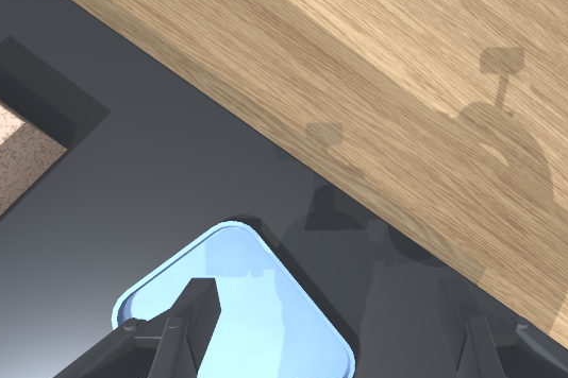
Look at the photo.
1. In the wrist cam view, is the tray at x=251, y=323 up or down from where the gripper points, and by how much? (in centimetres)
Nudge it 8.7 cm down.
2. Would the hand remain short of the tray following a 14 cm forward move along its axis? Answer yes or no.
No
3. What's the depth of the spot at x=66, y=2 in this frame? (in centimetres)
Its depth is about 26.1 cm.
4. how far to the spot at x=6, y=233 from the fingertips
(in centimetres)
23.3 cm from the fingertips.
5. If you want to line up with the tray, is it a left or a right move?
Left for the tray.
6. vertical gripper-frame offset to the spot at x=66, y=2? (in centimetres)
The spot at x=66, y=2 is 11.8 cm up.
